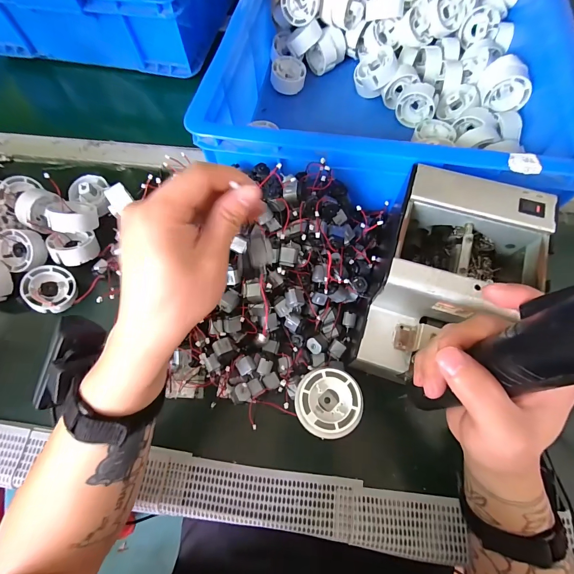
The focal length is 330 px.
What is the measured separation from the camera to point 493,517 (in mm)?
245

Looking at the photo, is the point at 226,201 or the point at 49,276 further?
the point at 49,276

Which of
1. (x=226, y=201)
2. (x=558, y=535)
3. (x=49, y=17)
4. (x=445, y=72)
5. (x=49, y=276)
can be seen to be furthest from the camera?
(x=49, y=17)

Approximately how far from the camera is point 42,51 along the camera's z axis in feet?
2.00

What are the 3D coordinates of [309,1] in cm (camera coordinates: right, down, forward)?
(3.4, -42.3, 48.5)

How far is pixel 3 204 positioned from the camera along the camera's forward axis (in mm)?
431

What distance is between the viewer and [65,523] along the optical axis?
0.23 metres

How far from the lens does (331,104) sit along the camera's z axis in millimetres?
538

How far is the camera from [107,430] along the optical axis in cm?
21.8

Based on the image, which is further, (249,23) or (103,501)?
(249,23)

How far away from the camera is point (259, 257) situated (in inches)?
10.35

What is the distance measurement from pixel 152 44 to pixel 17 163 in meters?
0.29

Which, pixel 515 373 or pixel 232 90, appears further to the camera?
pixel 232 90

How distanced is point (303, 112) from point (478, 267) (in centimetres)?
37.3

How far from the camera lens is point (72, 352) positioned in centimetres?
24.0

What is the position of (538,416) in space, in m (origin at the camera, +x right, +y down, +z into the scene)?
(0.147, 0.076, 0.191)

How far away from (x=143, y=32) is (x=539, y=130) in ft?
1.95

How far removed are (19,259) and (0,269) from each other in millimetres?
24

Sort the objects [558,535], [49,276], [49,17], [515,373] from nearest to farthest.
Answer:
[515,373], [558,535], [49,276], [49,17]

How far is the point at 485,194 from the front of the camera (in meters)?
0.29

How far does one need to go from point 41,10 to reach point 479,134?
28.04 inches

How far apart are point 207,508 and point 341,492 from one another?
144 millimetres

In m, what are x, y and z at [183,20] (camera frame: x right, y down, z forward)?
(-0.161, -0.416, 0.510)
